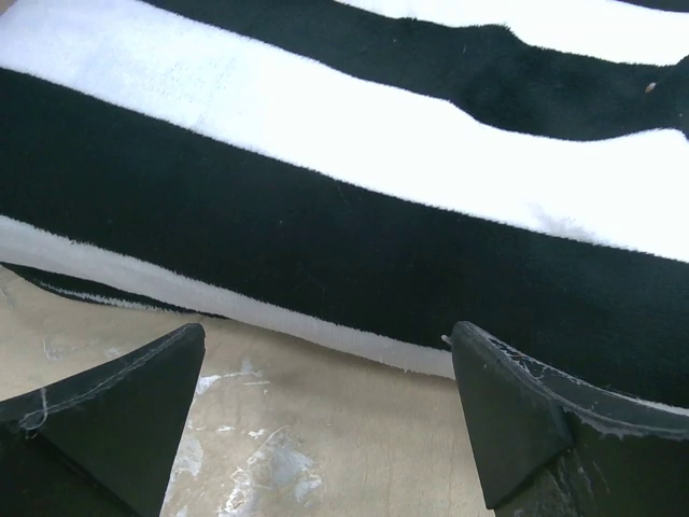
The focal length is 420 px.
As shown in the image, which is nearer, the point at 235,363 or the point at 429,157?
the point at 429,157

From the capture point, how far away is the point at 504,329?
0.14m

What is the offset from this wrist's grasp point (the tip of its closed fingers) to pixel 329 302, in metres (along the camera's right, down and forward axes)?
(0.001, -0.010, 0.005)

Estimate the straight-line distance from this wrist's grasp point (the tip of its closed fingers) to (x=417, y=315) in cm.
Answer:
3.3

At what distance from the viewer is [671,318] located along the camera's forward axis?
0.14m

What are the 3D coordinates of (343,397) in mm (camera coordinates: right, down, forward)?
(-3, 69, 212)

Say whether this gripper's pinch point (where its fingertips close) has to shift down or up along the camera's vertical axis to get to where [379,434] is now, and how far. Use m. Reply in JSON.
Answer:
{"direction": "down", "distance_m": 0.059}

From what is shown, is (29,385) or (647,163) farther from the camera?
(29,385)

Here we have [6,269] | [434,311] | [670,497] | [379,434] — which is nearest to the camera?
[670,497]

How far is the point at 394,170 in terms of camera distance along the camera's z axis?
0.519 ft

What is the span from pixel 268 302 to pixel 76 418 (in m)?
0.09

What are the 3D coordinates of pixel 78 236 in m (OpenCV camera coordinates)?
(-0.111, -0.011, 0.170)

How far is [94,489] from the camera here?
0.08 metres

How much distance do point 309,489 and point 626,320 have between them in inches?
5.96

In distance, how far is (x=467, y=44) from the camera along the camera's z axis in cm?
19.9

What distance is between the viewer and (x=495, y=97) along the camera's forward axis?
180mm

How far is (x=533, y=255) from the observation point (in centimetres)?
14.4

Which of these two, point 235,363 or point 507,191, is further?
point 235,363

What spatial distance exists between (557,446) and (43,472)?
0.09 metres

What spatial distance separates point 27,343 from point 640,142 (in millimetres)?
315

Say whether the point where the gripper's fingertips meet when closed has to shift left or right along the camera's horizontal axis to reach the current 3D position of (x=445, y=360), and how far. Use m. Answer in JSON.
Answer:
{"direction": "right", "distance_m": 0.045}

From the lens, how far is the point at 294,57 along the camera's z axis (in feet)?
0.61

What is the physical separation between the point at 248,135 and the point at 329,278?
0.216 feet

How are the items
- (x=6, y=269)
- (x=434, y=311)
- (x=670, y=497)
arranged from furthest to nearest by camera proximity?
(x=6, y=269) > (x=434, y=311) > (x=670, y=497)

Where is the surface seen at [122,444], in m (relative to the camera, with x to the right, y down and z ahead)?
(-0.052, 0.041, 0.094)

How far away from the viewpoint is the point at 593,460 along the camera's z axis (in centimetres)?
6.5

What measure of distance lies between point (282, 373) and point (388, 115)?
0.450ft
